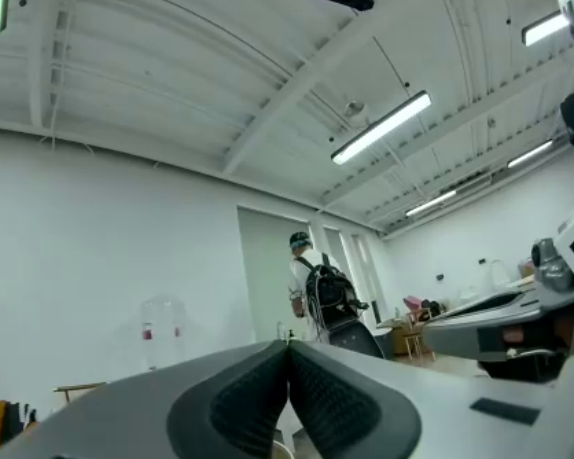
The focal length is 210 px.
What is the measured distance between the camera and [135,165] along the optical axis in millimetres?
1748

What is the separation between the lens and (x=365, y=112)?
1.669 metres

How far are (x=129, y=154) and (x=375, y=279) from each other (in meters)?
4.647

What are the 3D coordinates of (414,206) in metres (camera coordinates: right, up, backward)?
(2.817, 0.516, -4.207)

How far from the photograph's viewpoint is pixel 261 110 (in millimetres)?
1832

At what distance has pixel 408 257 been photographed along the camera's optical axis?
4.775 meters

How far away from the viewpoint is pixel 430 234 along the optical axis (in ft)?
14.739

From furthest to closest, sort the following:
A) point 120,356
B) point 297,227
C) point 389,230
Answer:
point 389,230, point 297,227, point 120,356

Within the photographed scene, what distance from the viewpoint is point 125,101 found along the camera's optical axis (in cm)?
134.9

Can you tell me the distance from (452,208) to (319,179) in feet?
11.277

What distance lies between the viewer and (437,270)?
168.84 inches

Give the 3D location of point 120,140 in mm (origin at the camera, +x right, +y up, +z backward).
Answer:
(-1545, 838, -1540)

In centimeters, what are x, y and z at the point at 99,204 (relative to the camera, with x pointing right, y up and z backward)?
(-157.6, 22.6, -138.9)

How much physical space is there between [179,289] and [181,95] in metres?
1.662

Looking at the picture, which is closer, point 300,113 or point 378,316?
point 300,113

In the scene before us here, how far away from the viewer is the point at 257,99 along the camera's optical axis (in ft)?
5.653

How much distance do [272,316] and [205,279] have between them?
87.7cm

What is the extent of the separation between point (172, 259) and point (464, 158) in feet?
15.666

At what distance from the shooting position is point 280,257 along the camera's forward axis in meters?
2.725

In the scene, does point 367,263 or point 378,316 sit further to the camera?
point 367,263

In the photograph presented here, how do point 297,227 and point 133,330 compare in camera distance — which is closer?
point 133,330

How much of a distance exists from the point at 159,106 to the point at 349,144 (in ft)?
6.080

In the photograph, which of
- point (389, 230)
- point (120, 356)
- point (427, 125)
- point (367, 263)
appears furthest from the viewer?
point (389, 230)
